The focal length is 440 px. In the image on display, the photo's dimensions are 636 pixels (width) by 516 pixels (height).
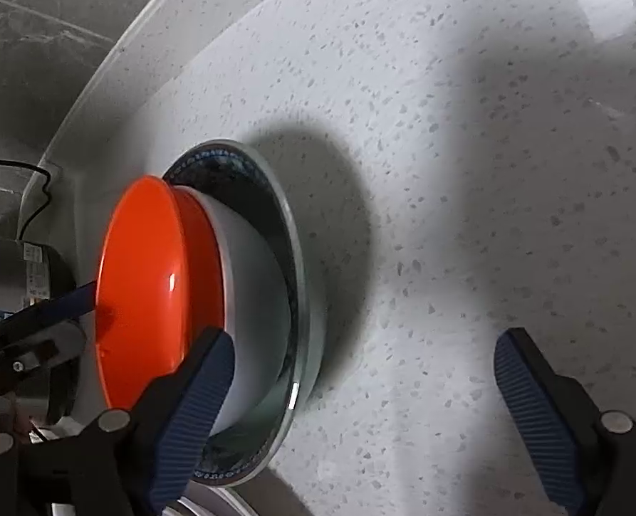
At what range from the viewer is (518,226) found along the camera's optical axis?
141 mm

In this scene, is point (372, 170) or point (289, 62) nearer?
point (372, 170)

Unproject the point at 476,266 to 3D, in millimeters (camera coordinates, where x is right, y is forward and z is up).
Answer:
(57, 151, -4)

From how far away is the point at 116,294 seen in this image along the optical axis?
0.721 feet

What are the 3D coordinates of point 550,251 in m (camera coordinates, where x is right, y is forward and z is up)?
(0.078, 0.132, 0.001)

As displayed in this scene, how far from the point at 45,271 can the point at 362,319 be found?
0.440 m

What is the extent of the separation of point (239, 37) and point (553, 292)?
0.897ft

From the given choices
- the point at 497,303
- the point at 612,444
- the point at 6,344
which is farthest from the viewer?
the point at 6,344

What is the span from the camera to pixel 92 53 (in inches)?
13.13

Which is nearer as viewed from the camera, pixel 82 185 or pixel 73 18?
pixel 73 18

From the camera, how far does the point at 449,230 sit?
6.30 inches

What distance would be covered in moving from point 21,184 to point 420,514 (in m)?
0.725

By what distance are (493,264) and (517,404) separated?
6.5 cm

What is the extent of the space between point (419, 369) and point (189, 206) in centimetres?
10.7

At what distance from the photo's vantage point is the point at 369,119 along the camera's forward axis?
0.194m

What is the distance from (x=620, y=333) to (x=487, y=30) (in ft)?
0.424

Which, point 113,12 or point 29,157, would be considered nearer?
point 113,12

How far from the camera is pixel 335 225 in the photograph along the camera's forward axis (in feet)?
0.659

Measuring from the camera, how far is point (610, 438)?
64 mm

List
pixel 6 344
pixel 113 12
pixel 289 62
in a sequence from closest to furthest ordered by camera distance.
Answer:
pixel 6 344 < pixel 289 62 < pixel 113 12

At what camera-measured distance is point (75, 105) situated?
40.9 centimetres

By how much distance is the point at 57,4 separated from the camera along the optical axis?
0.263 meters

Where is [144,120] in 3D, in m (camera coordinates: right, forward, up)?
(-0.175, 0.397, 0.132)
